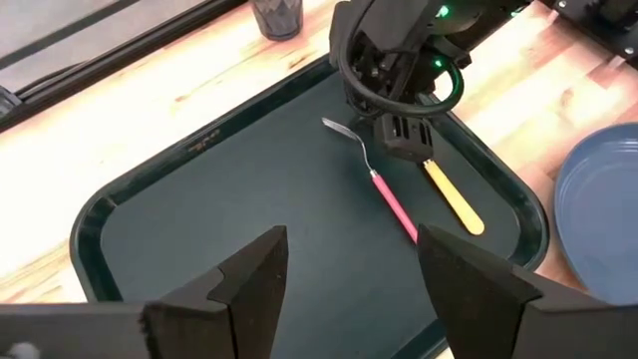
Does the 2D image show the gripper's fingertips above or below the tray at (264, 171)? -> below
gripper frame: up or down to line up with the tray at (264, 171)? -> down
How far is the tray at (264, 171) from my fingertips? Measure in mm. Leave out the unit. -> 305
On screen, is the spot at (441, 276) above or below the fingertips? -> below
